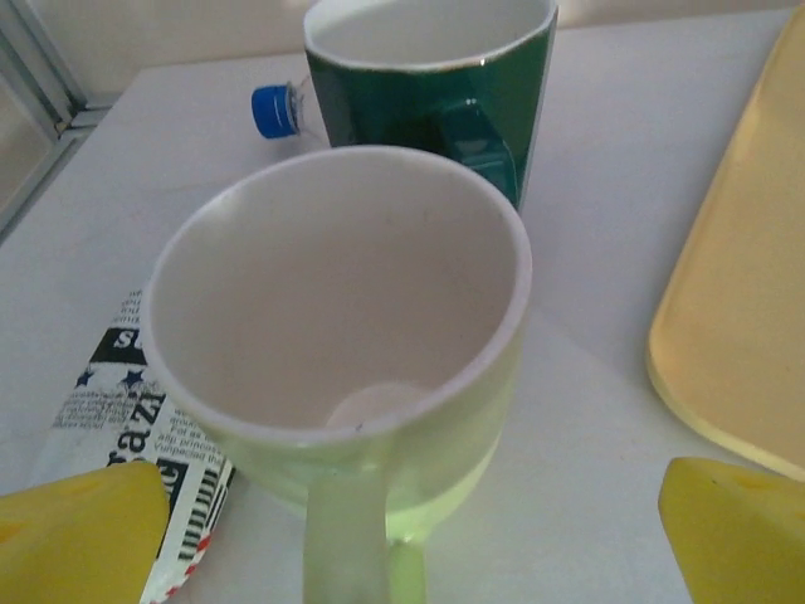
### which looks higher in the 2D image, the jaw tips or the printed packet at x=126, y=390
the printed packet at x=126, y=390

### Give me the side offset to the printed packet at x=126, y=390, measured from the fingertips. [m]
0.10m to the left

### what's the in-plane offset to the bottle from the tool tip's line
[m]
0.08m to the left, then 0.05m up

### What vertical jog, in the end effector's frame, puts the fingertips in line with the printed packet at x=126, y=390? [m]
0.03m down

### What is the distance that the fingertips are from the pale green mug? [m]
0.08m

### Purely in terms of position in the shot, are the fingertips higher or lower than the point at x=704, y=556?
higher

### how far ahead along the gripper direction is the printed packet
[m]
0.07m

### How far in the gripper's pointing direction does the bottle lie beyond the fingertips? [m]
0.24m

